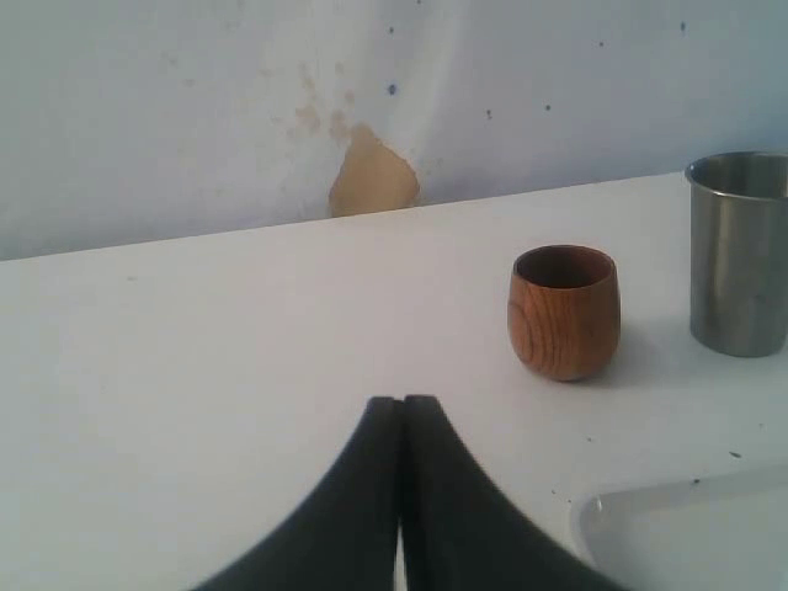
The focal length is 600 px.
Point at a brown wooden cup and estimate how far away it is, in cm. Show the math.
Position in the image: (565, 312)
Opposite edges: (563, 245), (563, 382)
Span in the image = 382 - 245 = 137 px
Real span ≈ 9.5 cm
Depth = focal length · real span / span in the image = 600 · 9.5 / 137 = 41.6 cm
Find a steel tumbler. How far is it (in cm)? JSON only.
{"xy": [741, 253], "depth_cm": 37.5}
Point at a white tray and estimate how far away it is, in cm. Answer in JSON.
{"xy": [690, 536], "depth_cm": 30.0}
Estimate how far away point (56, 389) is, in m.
0.479
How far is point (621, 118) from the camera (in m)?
0.736
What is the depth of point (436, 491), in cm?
8.1
